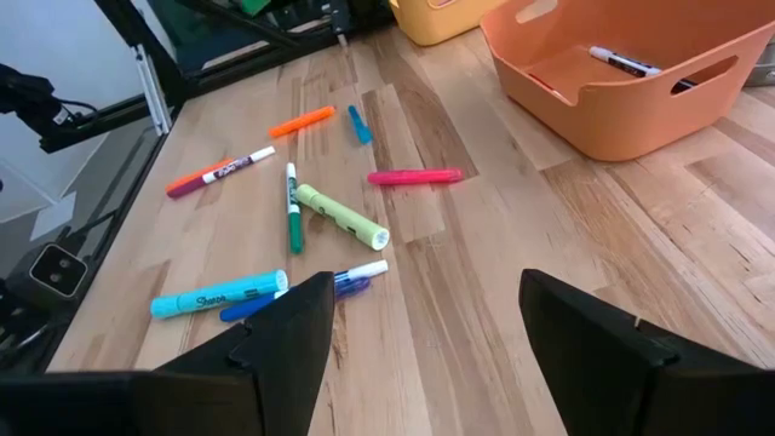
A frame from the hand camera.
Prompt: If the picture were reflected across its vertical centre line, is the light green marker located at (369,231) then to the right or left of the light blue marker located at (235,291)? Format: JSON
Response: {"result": "left"}

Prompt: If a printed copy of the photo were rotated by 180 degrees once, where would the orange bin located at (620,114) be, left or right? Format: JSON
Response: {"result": "left"}

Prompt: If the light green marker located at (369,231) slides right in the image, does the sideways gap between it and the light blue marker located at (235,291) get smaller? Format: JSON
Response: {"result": "no"}

